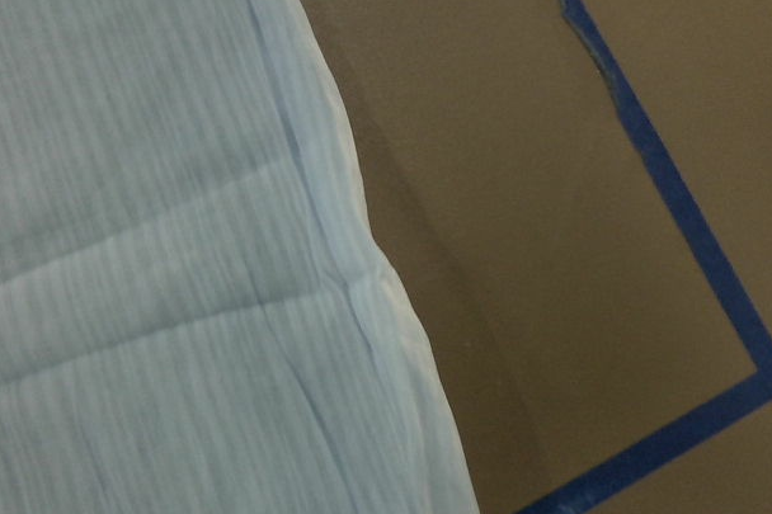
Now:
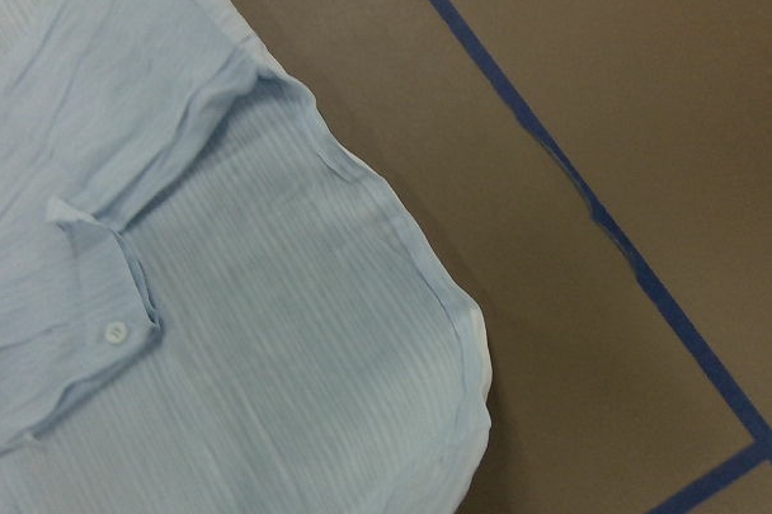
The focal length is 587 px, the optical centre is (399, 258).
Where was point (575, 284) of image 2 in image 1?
[526, 108]
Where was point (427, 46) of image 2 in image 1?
out of view
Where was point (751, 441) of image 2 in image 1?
[752, 370]
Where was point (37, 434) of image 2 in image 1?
out of view
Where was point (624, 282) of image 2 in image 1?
[598, 115]
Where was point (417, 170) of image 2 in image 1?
out of view
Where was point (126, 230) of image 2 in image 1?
out of view
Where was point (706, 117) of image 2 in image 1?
out of view
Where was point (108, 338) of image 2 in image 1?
out of view
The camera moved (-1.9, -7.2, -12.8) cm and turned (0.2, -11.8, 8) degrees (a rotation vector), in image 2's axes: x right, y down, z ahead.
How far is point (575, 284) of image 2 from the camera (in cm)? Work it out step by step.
Match in image 1: (526, 108)
Lens distortion: small
Without the rotation = (526, 108) rotated by (-0.2, 11.8, -8) degrees = (636, 74)
Parallax in y = 74 - 284 = -210 px
Pixels from centre = 74 - 258 = -184 px
Depth = (focal length * move down - pixels from centre * move ahead) / parallax = (587 * (-7.2) - (-184) * (-12.8)) / (-210) = (-4226.4 - 2355.2) / (-210) = -6581.6 / (-210) = 31.3 cm
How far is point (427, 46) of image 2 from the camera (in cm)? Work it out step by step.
Match in image 1: out of view, so can't triangulate
Depth: about 34.9 cm
